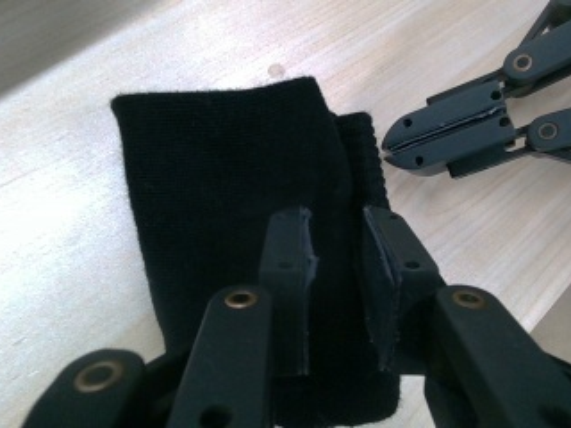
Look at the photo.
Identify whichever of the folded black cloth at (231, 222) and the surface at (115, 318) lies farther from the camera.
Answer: surface at (115, 318)
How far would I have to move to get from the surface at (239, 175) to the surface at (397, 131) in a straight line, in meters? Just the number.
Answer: 0.066
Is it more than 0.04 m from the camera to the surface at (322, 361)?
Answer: Yes
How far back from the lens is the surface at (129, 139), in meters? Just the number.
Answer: 0.103
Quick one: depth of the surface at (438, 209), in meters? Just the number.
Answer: 0.161
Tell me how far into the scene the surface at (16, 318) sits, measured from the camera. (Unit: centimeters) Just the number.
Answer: 11.6
